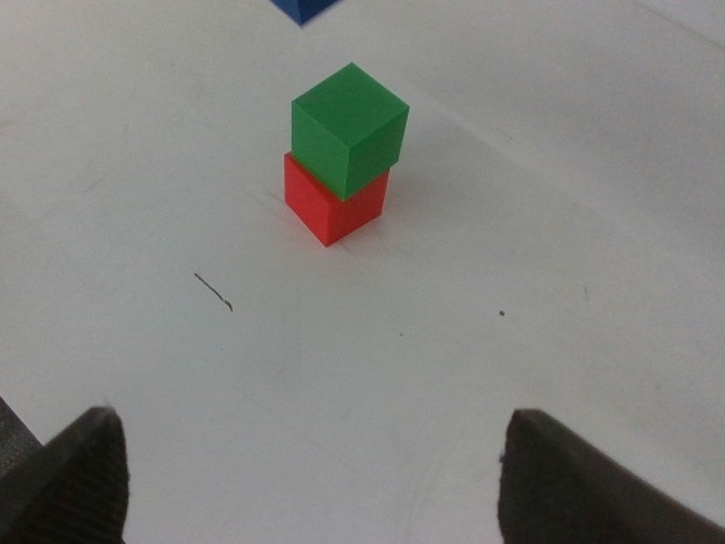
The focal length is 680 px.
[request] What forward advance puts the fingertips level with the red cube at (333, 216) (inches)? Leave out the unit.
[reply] 13.0
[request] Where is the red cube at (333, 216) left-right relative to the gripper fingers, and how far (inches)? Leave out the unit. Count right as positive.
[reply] +1.0
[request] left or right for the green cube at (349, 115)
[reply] right
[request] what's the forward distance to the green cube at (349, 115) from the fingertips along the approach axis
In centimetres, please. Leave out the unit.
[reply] 30.6
